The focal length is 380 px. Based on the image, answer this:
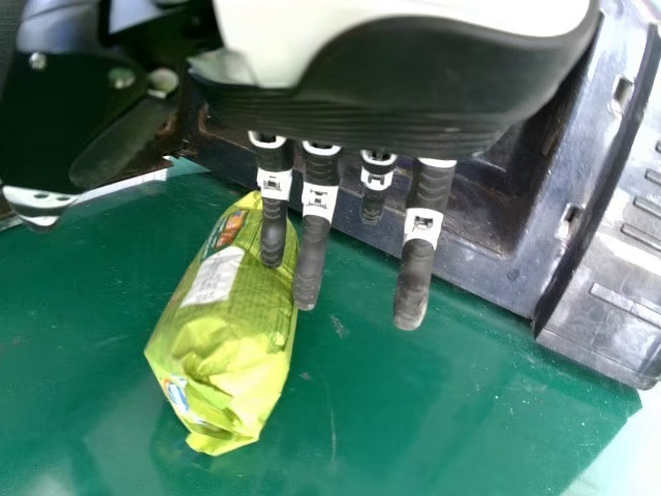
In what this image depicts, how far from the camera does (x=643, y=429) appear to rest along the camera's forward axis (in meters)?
0.172

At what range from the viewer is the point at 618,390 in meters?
0.201

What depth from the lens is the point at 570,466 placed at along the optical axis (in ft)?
0.504

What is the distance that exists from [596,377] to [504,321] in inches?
3.13

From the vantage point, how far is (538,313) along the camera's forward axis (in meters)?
0.233

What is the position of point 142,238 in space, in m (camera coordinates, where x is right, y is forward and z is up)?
(-0.143, 0.245, -0.011)

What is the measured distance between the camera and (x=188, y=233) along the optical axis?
10.40 inches

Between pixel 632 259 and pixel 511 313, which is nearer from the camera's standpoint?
pixel 632 259

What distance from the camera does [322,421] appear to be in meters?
0.164

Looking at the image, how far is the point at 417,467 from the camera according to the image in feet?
0.492

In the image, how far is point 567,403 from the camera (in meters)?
0.192

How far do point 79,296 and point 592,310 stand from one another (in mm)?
309

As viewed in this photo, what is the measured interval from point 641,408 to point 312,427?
22.1cm

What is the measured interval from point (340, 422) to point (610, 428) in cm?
17.0

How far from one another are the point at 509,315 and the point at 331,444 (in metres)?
0.163

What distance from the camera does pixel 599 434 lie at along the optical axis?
0.563ft

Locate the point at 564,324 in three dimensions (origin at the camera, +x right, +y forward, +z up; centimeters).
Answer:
(13.8, 20.7, -6.4)

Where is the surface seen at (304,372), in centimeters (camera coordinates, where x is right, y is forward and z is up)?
(-2.1, 18.6, -7.7)

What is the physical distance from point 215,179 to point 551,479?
0.339 metres
